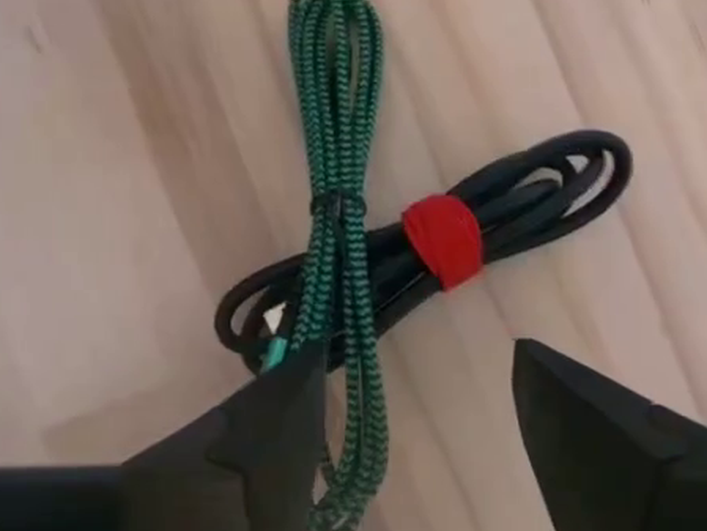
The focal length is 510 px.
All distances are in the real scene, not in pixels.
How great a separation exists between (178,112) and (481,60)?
0.345 feet

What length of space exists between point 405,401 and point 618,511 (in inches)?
4.01

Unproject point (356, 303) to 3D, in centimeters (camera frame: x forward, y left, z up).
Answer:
(14.0, -0.1, -1.0)

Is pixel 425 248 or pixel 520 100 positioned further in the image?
pixel 520 100

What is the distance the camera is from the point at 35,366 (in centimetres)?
16.6

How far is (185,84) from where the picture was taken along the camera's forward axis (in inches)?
6.88

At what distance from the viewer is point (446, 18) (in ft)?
0.587

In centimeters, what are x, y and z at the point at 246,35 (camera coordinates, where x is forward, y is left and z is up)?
(17.7, 3.6, 7.8)

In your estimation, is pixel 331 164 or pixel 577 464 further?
pixel 331 164

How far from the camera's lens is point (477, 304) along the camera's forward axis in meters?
0.170

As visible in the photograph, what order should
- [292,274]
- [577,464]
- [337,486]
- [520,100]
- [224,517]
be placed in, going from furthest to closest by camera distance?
[520,100] > [292,274] > [337,486] > [577,464] > [224,517]

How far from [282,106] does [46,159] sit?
79 millimetres

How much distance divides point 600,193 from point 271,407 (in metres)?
0.132

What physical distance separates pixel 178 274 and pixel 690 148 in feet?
0.601

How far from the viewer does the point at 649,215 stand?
17.4 cm

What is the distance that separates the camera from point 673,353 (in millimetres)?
170

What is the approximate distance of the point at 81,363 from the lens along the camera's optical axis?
0.166 meters

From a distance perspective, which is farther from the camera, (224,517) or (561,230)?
(561,230)

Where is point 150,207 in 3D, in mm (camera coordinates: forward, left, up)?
(171, 67, 19)

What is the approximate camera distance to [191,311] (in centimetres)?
16.8

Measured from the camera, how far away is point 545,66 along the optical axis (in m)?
0.178

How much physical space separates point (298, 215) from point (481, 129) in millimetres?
69

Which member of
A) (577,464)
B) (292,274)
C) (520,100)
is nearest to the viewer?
(577,464)
